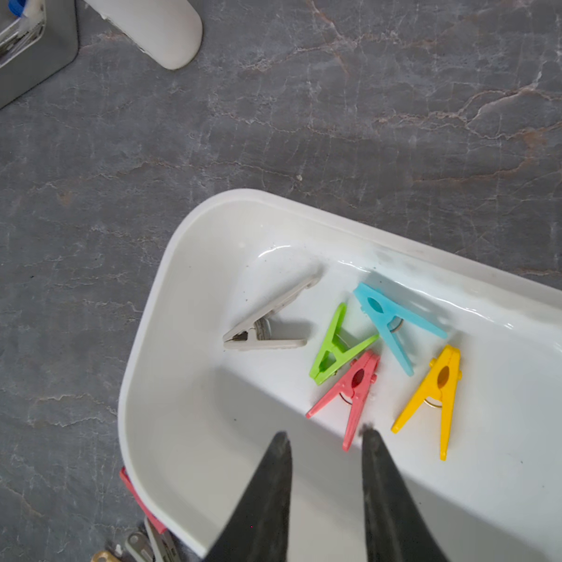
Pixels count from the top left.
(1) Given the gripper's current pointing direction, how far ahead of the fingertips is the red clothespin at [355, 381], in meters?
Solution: about 0.080 meters
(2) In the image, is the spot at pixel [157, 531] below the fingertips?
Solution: yes
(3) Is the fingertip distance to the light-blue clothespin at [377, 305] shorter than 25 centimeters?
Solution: yes
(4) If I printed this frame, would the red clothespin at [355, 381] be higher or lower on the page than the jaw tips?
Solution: higher
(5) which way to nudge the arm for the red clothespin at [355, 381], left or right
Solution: right
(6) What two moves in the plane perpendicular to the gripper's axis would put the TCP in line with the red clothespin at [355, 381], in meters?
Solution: right by 0.021 meters, down by 0.051 meters
